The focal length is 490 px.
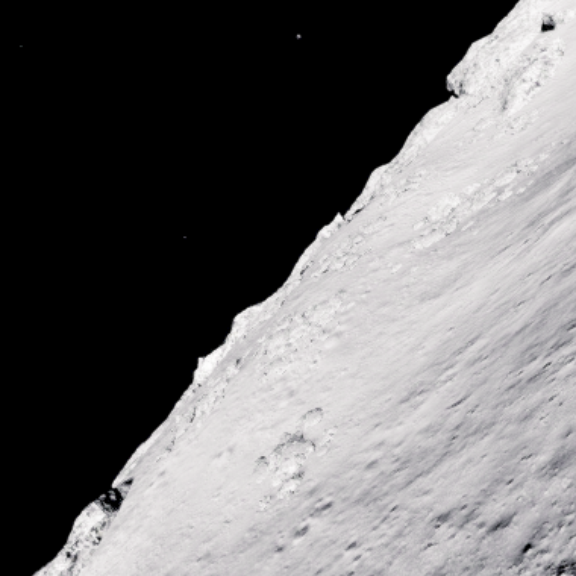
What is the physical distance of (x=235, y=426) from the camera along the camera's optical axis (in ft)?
100

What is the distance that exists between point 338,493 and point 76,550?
25.3 m

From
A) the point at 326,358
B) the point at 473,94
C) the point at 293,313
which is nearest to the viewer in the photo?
the point at 326,358

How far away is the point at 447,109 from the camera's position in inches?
2491

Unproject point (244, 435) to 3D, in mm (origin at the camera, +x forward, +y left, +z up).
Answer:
(28503, 2386, -8518)

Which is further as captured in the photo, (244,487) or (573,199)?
(244,487)

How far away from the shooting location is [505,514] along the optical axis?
9.68 m

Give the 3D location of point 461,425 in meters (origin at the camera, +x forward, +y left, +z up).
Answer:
(14.00, -5.11, -3.99)

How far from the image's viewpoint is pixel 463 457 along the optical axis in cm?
1266

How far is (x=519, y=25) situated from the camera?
2492 inches

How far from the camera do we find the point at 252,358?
38.1 metres

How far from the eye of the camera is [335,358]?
27606 millimetres

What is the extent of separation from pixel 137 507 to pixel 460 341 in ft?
84.2

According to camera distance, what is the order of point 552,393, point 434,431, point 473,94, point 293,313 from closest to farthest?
point 552,393 < point 434,431 < point 293,313 < point 473,94

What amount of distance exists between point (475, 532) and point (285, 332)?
25.7 m

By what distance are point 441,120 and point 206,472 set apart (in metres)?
52.9

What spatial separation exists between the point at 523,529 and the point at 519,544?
31cm

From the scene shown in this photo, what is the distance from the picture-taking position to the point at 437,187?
4173cm

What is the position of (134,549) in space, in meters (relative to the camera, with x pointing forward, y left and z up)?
(28.52, 8.61, -14.81)

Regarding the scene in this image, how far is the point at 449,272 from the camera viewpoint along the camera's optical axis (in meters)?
26.1

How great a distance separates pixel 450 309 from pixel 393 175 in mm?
40126

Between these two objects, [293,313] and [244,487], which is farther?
[293,313]

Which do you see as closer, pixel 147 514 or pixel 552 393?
pixel 552 393
